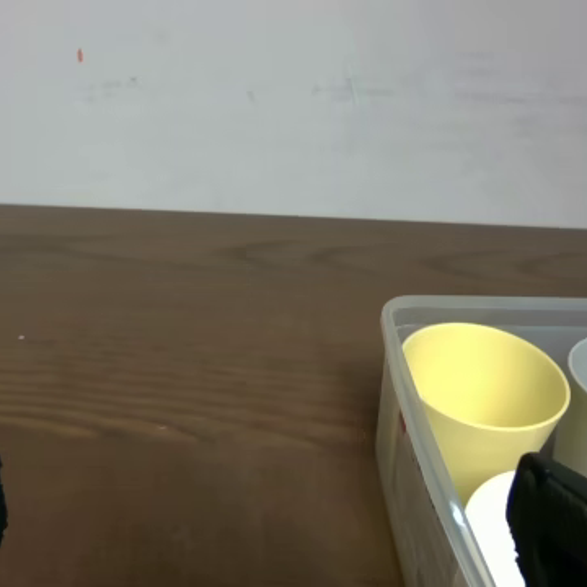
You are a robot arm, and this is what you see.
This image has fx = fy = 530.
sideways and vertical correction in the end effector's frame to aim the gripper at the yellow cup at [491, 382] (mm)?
Shift 127 mm right and 92 mm down.

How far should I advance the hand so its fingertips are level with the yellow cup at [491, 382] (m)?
0.159 m or so.

